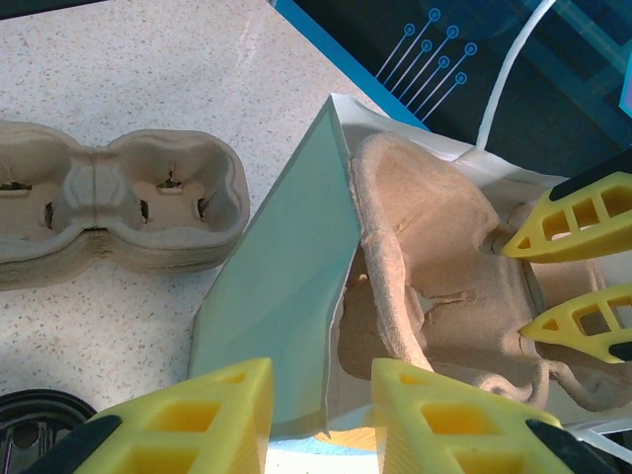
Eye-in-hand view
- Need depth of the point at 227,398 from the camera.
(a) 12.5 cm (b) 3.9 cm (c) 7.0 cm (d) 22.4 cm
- c
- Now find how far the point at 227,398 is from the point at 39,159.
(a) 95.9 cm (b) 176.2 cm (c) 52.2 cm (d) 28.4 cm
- d
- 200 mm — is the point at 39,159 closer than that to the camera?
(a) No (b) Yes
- a
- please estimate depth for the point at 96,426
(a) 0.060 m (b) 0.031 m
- a
